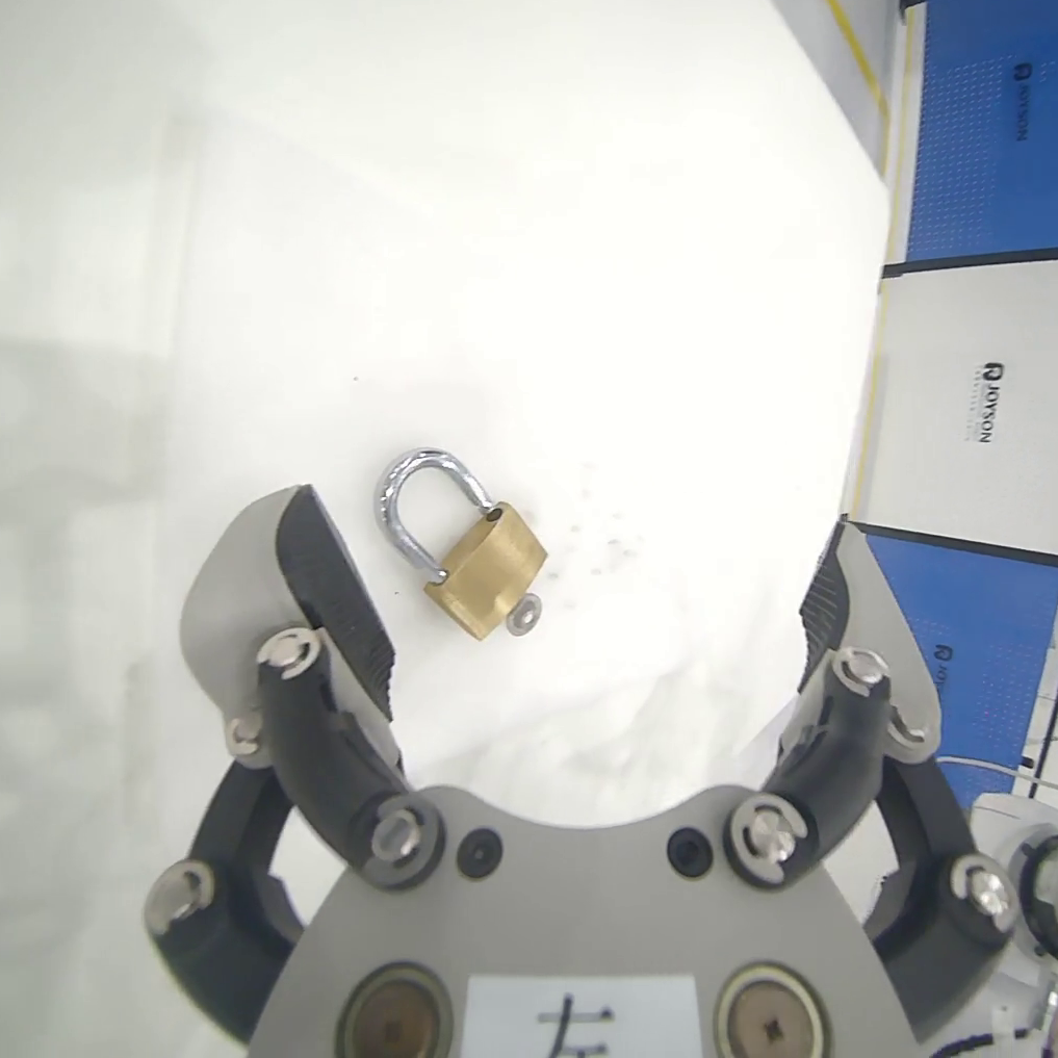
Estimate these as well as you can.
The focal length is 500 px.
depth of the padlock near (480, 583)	7 inches
